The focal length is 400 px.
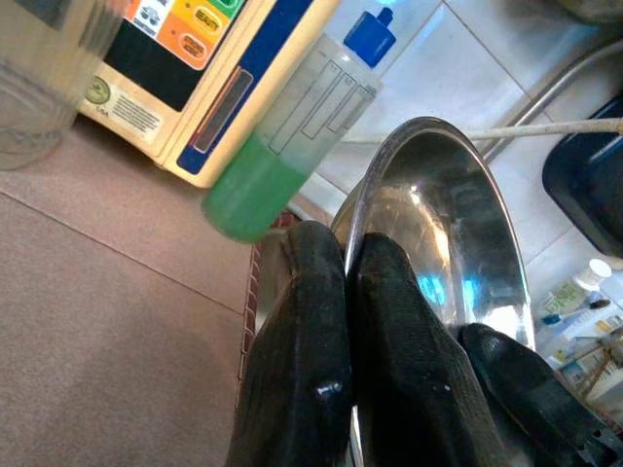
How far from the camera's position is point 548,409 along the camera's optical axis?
0.169m

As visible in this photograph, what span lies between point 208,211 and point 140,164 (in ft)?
0.218

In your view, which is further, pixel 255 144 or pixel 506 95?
pixel 506 95

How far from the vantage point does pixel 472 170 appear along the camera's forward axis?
0.183 meters

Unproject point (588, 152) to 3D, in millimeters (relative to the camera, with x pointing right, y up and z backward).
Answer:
(353, 108, -491)

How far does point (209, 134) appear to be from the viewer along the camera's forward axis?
28.5 cm

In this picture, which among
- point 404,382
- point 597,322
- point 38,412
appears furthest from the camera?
point 597,322

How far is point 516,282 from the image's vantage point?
0.697 ft

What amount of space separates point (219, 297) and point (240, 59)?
160 millimetres

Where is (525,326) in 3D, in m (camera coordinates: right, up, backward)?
(0.116, -0.049, -0.211)

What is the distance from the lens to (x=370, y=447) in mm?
64

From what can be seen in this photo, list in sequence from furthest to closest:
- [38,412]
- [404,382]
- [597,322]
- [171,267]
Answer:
1. [597,322]
2. [171,267]
3. [38,412]
4. [404,382]

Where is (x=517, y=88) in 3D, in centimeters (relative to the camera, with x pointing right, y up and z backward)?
(25.2, 18.2, -47.2)

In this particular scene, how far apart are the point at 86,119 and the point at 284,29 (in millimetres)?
177

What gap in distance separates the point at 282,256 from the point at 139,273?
179mm

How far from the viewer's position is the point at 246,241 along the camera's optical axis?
0.340 m

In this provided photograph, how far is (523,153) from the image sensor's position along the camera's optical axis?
516mm

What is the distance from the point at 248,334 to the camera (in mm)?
263

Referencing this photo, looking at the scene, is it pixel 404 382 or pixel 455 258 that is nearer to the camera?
pixel 404 382

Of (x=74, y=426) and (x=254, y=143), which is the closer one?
(x=74, y=426)

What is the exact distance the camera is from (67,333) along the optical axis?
181 mm

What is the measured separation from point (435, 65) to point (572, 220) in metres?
0.329
